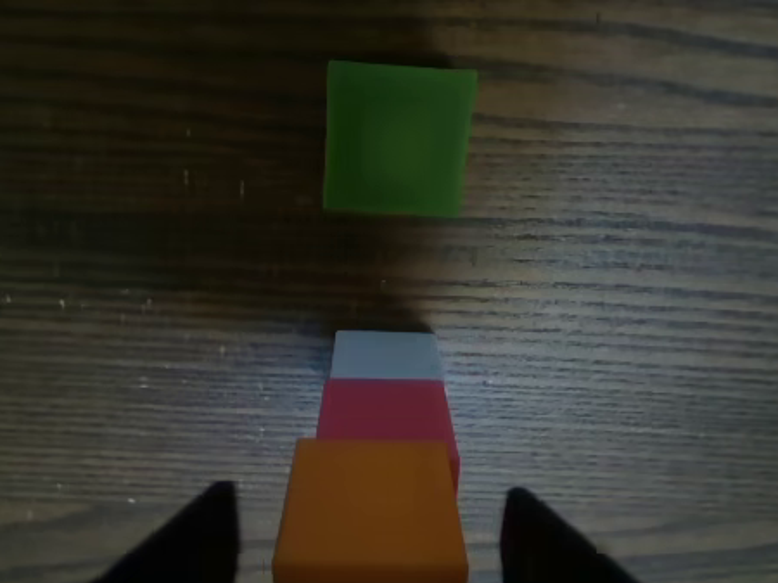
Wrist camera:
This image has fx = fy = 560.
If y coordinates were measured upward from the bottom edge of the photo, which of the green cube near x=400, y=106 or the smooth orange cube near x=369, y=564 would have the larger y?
The green cube.

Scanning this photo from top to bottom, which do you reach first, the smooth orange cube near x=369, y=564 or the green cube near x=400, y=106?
The green cube.

